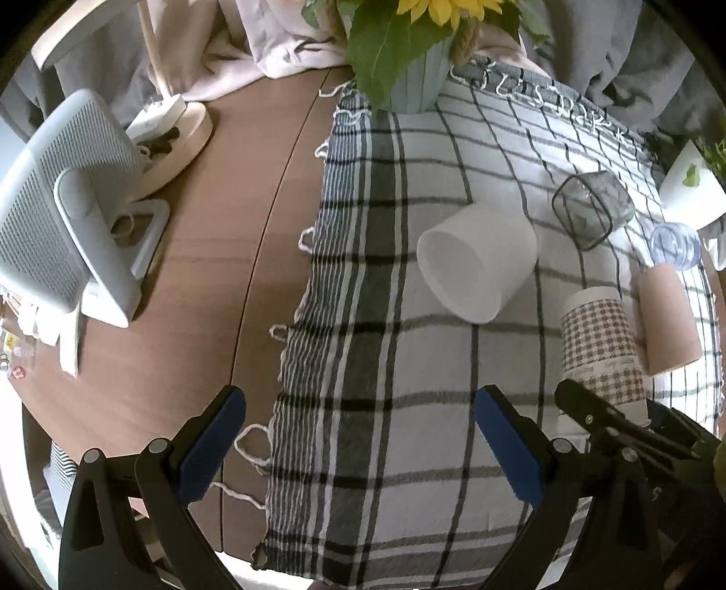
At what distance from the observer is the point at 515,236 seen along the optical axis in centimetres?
15.0

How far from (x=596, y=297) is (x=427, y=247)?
0.401ft

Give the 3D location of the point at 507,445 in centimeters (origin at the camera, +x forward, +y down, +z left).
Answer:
(7.7, 4.6, -5.0)

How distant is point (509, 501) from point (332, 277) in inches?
8.72

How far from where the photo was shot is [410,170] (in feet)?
0.79

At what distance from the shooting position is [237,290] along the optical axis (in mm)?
211

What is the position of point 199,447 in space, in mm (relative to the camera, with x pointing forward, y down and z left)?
(67, 42, 49)

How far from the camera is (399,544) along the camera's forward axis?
144mm

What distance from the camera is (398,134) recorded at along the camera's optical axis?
25.9cm

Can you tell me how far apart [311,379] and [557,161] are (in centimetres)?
37.8

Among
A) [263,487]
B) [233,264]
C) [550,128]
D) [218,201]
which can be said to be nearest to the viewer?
[263,487]

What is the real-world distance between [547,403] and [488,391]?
0.13 meters

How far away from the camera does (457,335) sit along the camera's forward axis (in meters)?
0.19

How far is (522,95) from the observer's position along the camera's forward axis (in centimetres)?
29.2

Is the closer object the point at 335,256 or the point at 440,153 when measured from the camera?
the point at 335,256

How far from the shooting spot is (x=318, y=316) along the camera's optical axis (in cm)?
19.9

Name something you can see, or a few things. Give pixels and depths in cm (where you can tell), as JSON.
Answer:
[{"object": "plaid cloth", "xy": [363, 363], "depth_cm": 18.7}, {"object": "pink cup", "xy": [667, 318]}, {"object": "sunflower vase", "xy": [418, 82], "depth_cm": 22.7}, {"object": "white cup", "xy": [477, 261], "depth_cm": 14.2}, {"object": "dark glass", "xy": [590, 209]}, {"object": "clear plastic bottle", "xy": [674, 243]}]

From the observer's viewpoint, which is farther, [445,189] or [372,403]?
[445,189]
